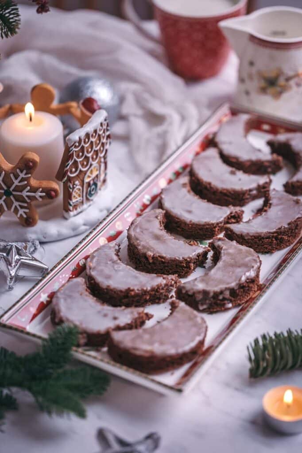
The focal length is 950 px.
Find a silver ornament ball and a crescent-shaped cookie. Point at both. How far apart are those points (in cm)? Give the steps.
Silver ornament ball: at (94, 92), depth ≈ 80.6 cm
Crescent-shaped cookie: at (92, 313), depth ≈ 62.0 cm
Gap in the image plane ≈ 17.1 cm
Depth gap = 80.6 − 62.0 = 18.6 cm
Distance = √(gap in the image plane² + depth gap²) = √(17.1² + 18.6²) = 25.3 cm
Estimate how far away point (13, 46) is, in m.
0.89
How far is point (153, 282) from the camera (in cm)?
64.6
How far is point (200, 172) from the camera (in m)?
0.76
